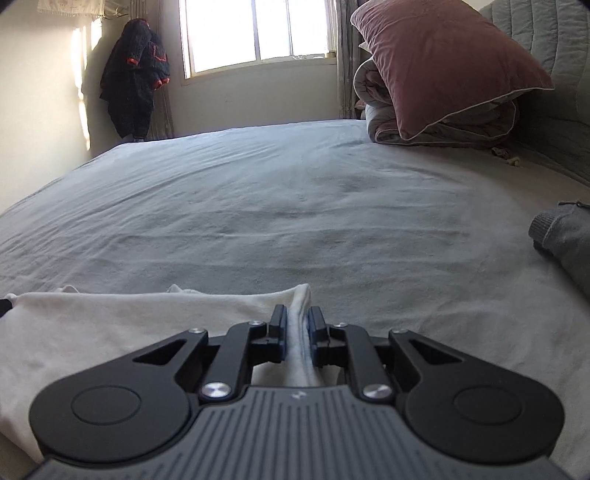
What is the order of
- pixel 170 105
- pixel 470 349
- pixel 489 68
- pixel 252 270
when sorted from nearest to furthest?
1. pixel 470 349
2. pixel 252 270
3. pixel 489 68
4. pixel 170 105

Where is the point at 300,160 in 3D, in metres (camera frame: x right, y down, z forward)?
(0.007, -0.179, 0.569)

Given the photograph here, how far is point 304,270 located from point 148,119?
8.245 ft

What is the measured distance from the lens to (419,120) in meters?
0.535

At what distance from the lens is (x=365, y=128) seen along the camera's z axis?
984 mm

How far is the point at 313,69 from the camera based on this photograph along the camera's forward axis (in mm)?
2020

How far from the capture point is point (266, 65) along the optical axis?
2.043m

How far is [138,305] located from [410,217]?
0.289m

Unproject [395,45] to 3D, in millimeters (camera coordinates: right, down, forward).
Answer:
(243, -489, 509)

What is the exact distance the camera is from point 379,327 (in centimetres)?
17.4

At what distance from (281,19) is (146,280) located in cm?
269.5

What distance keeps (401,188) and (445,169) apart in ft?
0.499

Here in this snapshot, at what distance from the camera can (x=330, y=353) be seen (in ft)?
0.318

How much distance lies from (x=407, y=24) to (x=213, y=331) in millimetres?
760

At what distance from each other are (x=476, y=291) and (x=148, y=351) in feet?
0.742

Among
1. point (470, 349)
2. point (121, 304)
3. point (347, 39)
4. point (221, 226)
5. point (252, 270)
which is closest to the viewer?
point (470, 349)

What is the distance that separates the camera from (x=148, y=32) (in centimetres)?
167.0

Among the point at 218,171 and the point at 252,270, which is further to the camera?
the point at 218,171

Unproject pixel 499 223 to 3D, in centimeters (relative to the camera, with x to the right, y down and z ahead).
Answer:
(24.7, -2.5, 26.7)

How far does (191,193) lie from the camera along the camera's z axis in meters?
0.453

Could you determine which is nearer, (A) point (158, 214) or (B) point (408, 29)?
(A) point (158, 214)

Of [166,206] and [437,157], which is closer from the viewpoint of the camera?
[166,206]

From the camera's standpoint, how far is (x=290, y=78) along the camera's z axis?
2.078 metres
